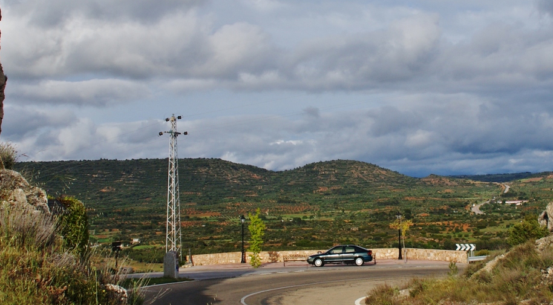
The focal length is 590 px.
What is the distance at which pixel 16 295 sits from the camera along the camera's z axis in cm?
832

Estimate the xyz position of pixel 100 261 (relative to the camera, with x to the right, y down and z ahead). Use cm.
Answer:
(-302, 188, 1099)

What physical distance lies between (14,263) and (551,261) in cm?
1577

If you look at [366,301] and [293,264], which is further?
[293,264]

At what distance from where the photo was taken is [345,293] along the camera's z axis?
25.2 m

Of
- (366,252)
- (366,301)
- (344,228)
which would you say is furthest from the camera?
(344,228)

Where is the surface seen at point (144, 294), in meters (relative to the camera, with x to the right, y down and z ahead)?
(-2.32, 2.55, 11.29)

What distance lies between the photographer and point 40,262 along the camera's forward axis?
932cm

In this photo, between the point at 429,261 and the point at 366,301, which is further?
the point at 429,261

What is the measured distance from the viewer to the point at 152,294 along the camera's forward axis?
990 inches

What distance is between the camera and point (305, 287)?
2828 centimetres

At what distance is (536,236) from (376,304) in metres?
8.57

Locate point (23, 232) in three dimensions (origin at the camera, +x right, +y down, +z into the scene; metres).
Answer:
(-3.89, 1.22, 9.93)

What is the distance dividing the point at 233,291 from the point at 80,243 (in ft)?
46.9

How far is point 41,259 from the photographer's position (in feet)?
30.7

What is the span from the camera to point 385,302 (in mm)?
19587

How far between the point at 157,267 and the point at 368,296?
1065 inches

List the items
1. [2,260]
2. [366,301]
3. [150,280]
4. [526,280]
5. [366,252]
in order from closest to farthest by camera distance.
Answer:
[2,260] → [526,280] → [366,301] → [150,280] → [366,252]

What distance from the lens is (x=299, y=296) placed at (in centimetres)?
2418

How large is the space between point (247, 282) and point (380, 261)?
16.5 meters

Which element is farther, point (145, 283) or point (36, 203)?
point (145, 283)

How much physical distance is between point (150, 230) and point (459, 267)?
54.1 metres

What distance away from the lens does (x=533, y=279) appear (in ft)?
57.9
